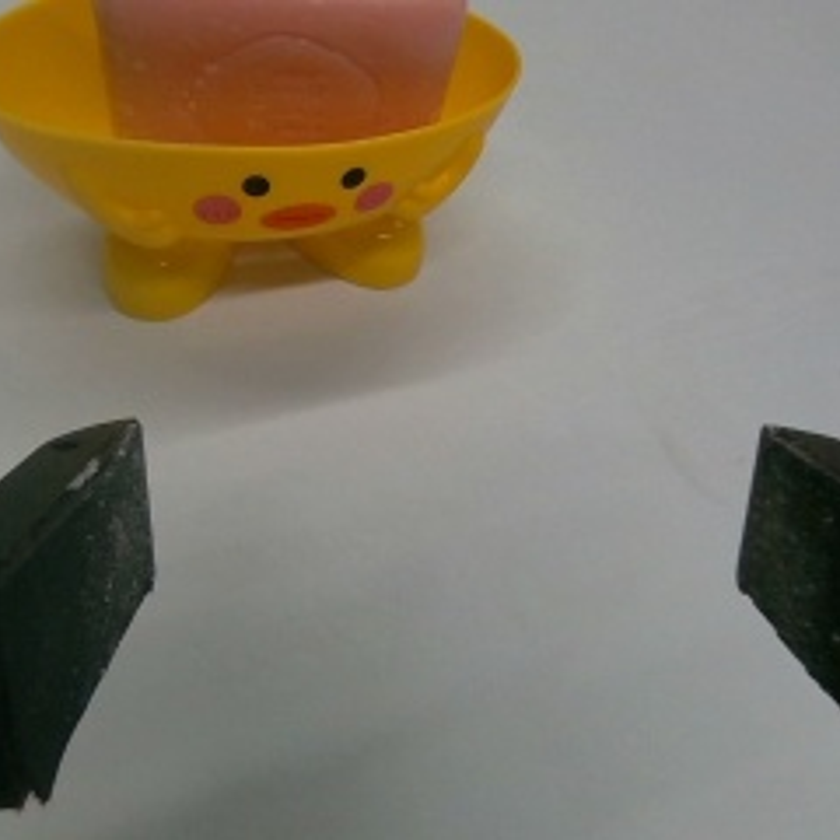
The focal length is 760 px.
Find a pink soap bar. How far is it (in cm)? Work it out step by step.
Pixel: (232, 71)
Edges: (106, 71), (449, 71)
Size in pixels = 449 - 106 = 343 px
True size ≈ 7.4 cm
Depth = focal length * true size / size in pixels = 760 * 7.4 / 343 = 16.4 cm
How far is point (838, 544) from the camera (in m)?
0.08
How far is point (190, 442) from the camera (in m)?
0.18
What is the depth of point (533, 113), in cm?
27.4
